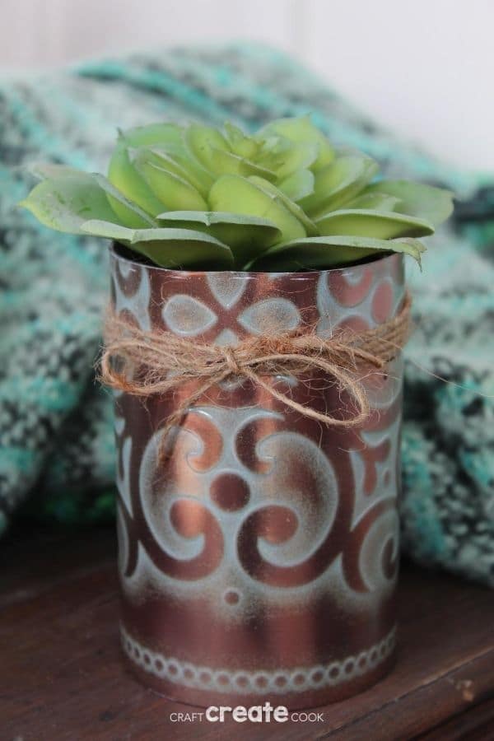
Judging by the image, how wide do you think the tin can planter is? (in m)
Answer: 0.070 meters.
depth of the succulent plant
(in m)
Answer: 0.385 meters.
Give an estimate of the overall length of the succulent plant. (in m)
Answer: 0.106 meters.
If you measured straight from the tin can planter @ [259, 500] to the succulent plant @ [241, 198] with a ruler, what would you get? (in m)
Answer: 0.076 meters.
